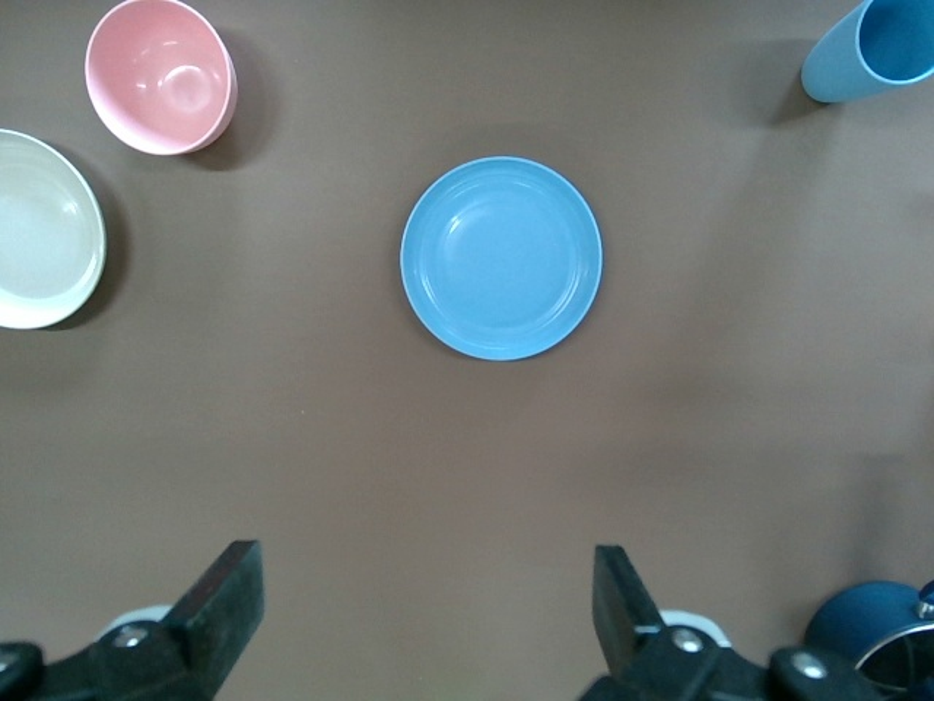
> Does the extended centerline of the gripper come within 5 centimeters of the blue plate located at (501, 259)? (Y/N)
N
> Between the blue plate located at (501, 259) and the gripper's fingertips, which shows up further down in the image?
the gripper's fingertips
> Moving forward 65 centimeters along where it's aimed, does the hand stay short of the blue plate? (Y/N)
N
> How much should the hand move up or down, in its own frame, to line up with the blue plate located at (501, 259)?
up by 10.6 centimeters
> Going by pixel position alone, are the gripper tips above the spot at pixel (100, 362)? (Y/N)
N
